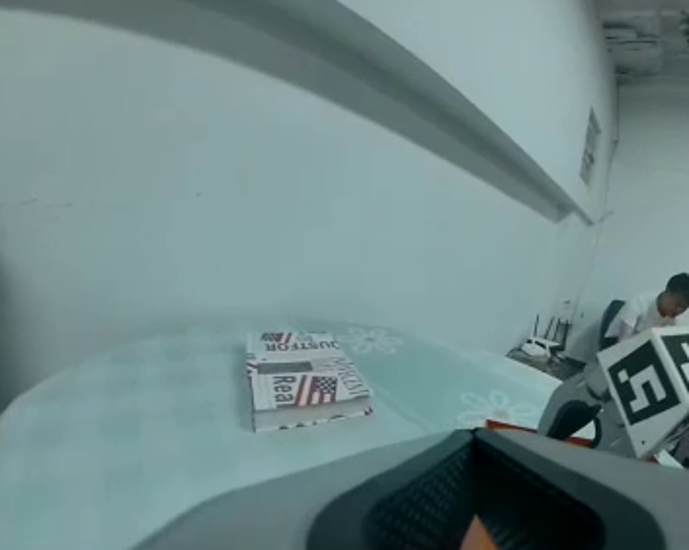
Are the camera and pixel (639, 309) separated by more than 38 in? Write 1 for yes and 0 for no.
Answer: 1
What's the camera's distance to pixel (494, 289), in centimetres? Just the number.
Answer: 146.4
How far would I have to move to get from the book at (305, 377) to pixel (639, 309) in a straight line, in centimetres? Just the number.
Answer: 222.4
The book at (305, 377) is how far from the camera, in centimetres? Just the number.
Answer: 45.3
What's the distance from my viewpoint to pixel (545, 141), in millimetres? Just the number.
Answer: 1169
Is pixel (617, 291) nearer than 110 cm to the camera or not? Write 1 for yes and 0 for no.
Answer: 0
